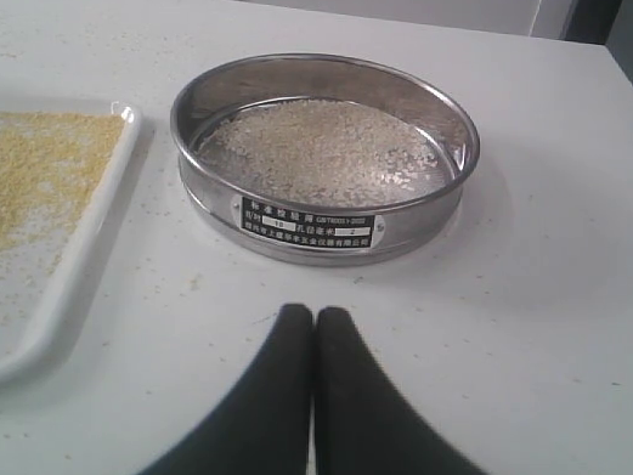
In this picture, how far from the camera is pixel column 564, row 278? 36.4 centimeters
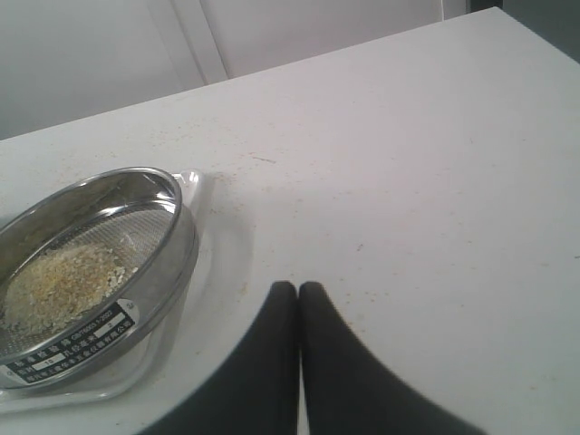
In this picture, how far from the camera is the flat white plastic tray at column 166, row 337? 31.4 centimeters
